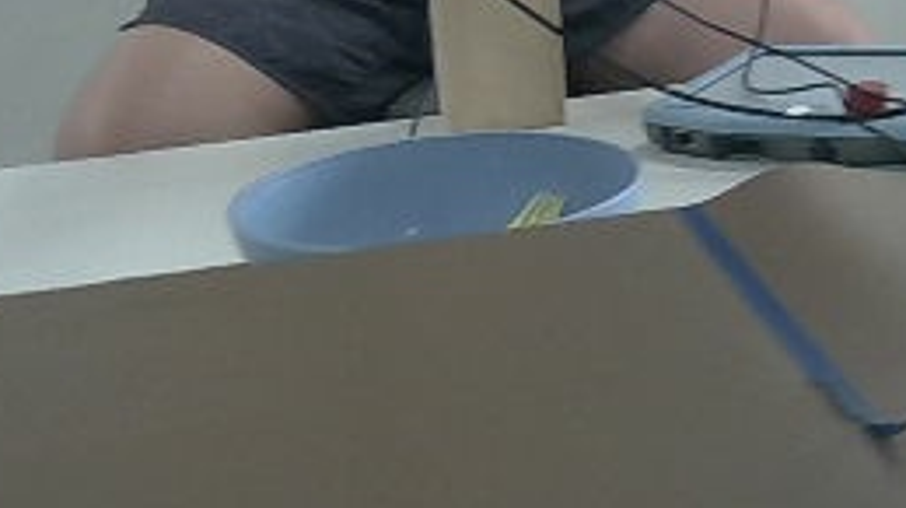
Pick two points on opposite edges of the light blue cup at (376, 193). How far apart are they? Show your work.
Real size ≈ 19.7 cm
Endpoints: (228, 213), (634, 161)
Size in the image = sqrt((634 - 228)^2 + (213 - 161)^2) = 409 px
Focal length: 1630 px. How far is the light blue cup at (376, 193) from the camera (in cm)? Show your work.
Distance from the camera = focal length * real size / size in the image = 1630 * 19.7 / 409 = 78.5 cm
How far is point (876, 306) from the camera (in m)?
0.551
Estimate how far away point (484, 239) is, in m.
0.661
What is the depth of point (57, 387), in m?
0.554
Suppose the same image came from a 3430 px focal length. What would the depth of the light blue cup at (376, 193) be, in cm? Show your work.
Distance from the camera = focal length * real size / size in the image = 3430 * 19.7 / 409 = 165.2 cm
